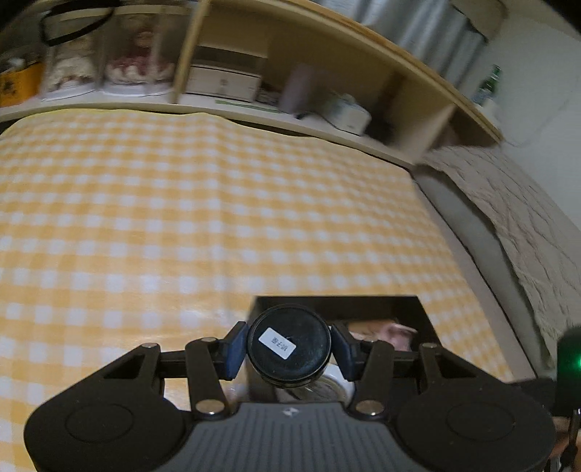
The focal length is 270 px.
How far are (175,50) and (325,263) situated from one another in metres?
0.54

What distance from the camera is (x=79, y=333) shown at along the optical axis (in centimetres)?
18.1

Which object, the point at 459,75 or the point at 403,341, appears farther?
the point at 459,75

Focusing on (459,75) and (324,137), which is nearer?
(324,137)

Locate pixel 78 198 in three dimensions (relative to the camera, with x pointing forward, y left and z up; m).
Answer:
(0.251, 0.259, 0.081)

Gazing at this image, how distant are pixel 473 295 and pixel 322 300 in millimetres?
406

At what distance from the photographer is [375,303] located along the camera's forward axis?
27.7 cm

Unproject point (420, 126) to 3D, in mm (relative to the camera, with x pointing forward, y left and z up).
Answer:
(678, -393, 418)

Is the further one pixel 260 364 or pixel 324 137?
pixel 324 137

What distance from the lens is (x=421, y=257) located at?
46.3 centimetres

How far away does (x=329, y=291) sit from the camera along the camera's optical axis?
33.0 centimetres

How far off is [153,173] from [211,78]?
32.7 cm

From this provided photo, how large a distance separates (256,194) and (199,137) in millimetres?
155

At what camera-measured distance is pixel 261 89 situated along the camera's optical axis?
0.58m

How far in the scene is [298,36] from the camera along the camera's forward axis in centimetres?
54.3

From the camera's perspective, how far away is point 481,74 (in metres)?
0.69

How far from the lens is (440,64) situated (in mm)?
683

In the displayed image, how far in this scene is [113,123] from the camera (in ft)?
1.16

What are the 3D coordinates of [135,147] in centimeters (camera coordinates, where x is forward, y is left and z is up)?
(34.2, 23.7, 18.1)

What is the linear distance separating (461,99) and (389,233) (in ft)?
1.70

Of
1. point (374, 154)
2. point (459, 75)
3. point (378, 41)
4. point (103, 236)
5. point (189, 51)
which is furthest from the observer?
point (459, 75)

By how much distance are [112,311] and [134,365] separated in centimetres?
16.8

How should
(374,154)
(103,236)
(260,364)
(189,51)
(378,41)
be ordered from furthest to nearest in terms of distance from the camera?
(374,154), (378,41), (189,51), (103,236), (260,364)
